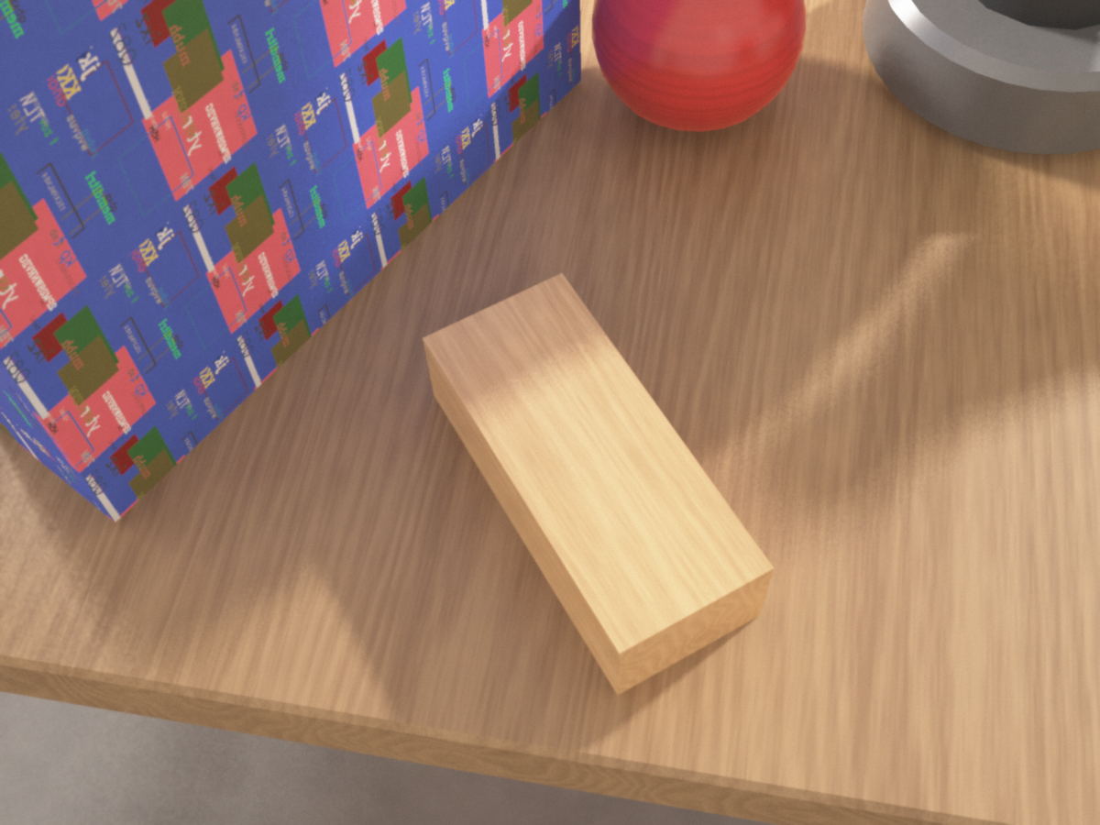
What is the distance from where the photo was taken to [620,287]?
39.3 cm

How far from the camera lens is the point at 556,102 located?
43.1cm

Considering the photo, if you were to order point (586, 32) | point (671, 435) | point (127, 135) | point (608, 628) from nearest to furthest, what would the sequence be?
point (127, 135) → point (608, 628) → point (671, 435) → point (586, 32)

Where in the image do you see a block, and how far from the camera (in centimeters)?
(596,482), 32.5 centimeters

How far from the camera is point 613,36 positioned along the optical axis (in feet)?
1.279

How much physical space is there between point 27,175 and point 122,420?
0.280 feet

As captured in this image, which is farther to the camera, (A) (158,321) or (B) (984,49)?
(B) (984,49)

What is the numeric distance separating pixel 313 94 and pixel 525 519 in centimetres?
12.0

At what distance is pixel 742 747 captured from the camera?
0.319 m

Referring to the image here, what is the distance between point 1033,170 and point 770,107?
0.086 m

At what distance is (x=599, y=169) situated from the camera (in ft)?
1.370

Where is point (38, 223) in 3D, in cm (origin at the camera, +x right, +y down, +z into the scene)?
(-10.8, -4.0, 27.4)

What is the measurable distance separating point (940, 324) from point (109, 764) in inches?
36.76

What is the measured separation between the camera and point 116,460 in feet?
1.117

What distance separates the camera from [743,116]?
403 mm

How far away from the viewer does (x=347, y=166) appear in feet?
1.161

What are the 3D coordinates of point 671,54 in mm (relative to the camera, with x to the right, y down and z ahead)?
(36, -105, 381)

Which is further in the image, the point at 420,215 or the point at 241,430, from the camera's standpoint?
the point at 420,215
